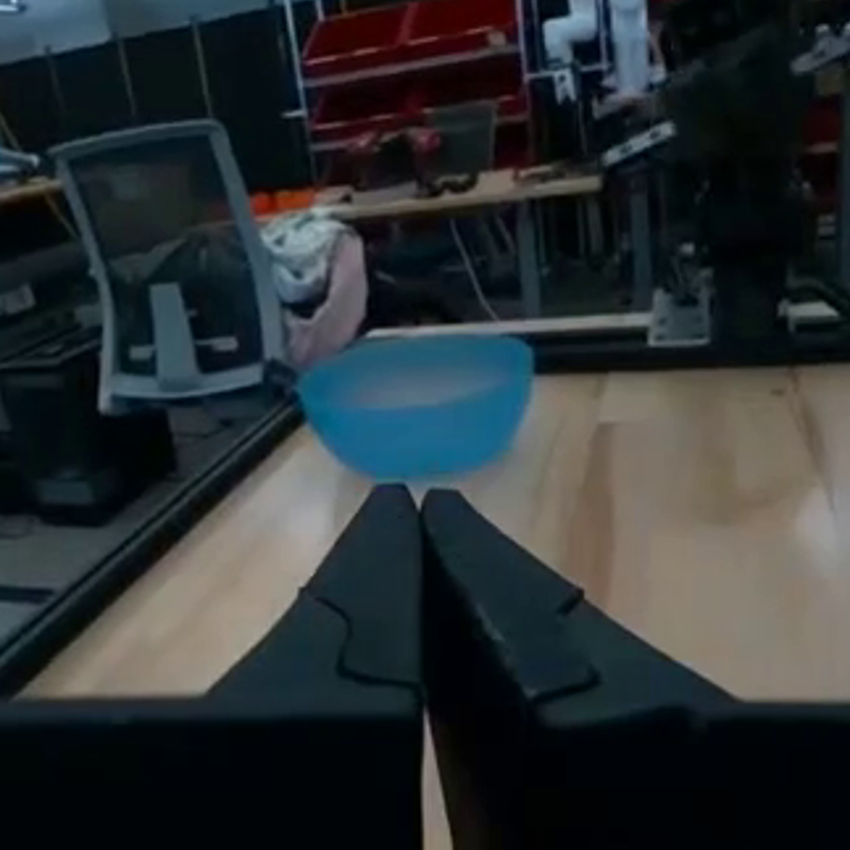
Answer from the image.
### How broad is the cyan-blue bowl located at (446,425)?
0.150 metres

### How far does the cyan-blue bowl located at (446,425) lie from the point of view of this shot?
0.557 metres

